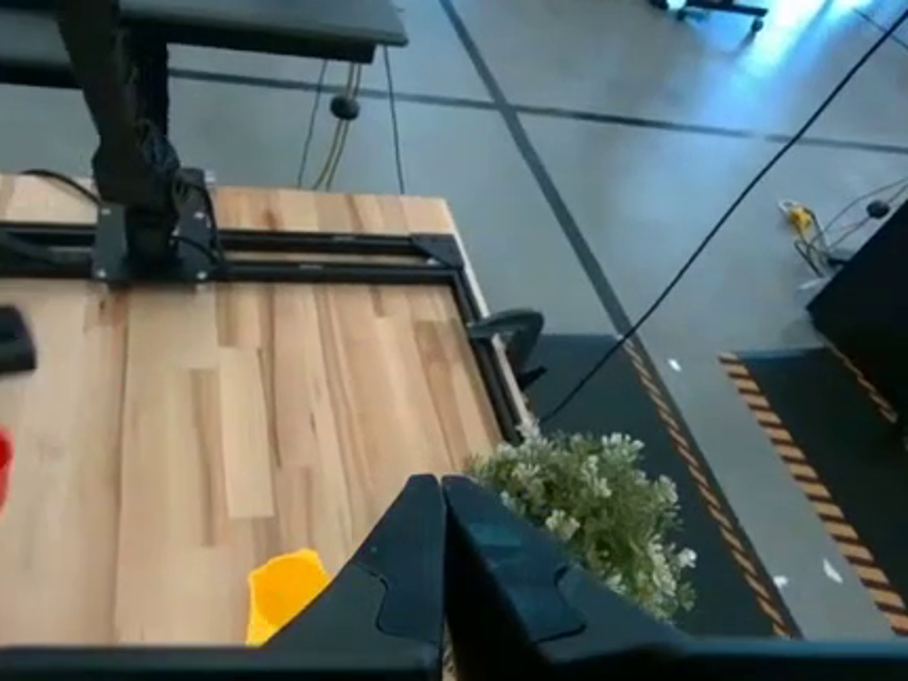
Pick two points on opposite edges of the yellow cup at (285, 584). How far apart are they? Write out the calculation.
Physical size ~ 7.1 cm
Edge pixels: (250, 614), (317, 557)
Size in pixels = sqrt((317 - 250)**2 + (614 - 557)**2) = 88 px
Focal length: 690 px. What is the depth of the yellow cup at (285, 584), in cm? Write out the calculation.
Depth = focal length * physical size / size in pixels = 690 * 7.1 / 88 = 55.7 cm
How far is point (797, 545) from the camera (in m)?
1.833
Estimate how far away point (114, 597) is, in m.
0.554
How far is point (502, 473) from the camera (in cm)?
46.9
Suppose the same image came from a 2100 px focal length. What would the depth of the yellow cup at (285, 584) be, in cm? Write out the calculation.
Depth = focal length * physical size / size in pixels = 2100 * 7.1 / 88 = 169.4 cm
